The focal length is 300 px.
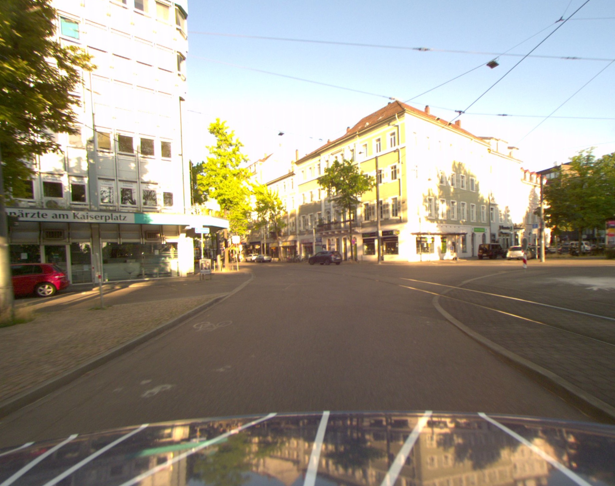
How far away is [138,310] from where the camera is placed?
31.7 ft

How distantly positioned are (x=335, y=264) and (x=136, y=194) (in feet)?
60.1

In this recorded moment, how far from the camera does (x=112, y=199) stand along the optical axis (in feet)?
73.8

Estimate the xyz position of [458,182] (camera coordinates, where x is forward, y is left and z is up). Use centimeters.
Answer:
(4019, -2066, 821)

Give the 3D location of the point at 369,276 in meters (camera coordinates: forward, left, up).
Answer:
(18.24, -3.89, -2.06)

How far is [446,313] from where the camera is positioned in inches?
304

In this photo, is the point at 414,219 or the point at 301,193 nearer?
the point at 414,219

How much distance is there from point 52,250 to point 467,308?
2532cm

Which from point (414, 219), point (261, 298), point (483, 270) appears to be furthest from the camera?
point (414, 219)

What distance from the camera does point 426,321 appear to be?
6.95m

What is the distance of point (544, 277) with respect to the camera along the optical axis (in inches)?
519

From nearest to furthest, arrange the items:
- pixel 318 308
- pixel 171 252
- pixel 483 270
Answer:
pixel 318 308 < pixel 483 270 < pixel 171 252

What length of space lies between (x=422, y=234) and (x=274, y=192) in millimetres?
24788

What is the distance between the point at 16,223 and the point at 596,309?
15376 millimetres

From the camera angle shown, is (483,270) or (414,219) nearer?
(483,270)

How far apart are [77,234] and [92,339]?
14794mm

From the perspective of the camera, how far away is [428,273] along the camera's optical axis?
17.3 metres

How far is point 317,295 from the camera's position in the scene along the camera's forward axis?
1110cm

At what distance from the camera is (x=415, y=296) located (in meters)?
10.6

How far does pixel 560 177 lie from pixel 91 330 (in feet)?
148

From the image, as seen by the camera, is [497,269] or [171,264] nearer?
[497,269]

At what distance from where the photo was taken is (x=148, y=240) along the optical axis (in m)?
19.7

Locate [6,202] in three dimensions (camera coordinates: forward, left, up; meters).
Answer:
(8.38, 7.68, 1.00)
